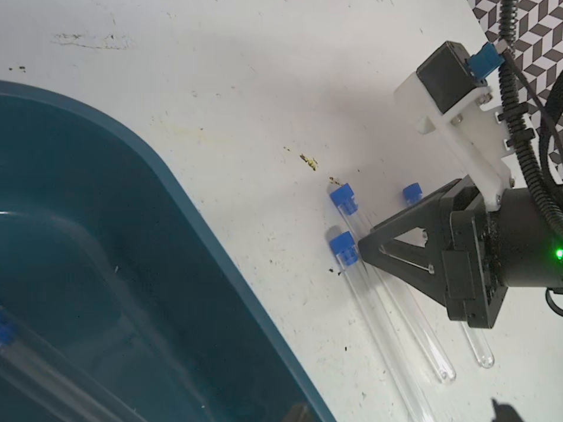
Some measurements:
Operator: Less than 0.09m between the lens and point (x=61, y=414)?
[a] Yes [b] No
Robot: [b] No
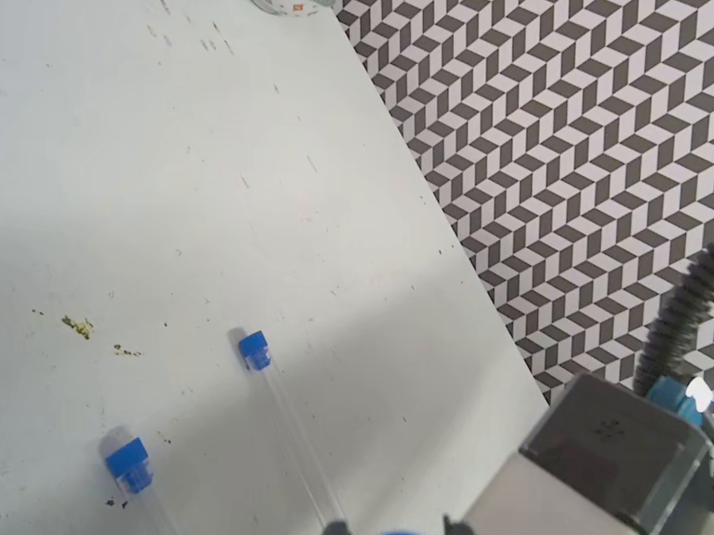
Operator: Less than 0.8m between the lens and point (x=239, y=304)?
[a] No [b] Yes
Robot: [b] Yes
